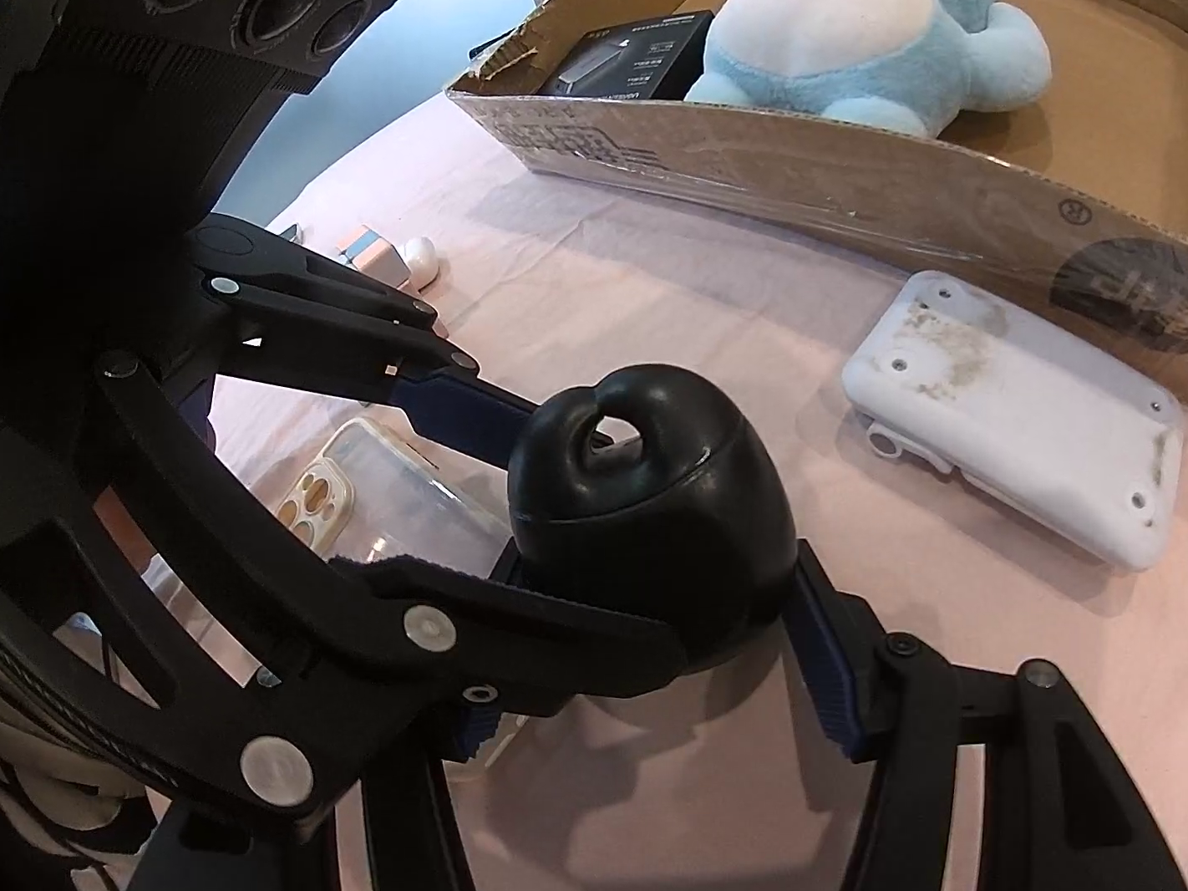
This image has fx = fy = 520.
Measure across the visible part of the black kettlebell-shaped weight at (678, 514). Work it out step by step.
Real span ≈ 6.2 cm
Endpoints: (521, 434), (791, 572)
Apparent span = √((791 - 521)² + (572 - 434)²) = 303 px
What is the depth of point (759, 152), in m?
0.16
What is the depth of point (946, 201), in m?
0.13
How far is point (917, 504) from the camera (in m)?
0.13
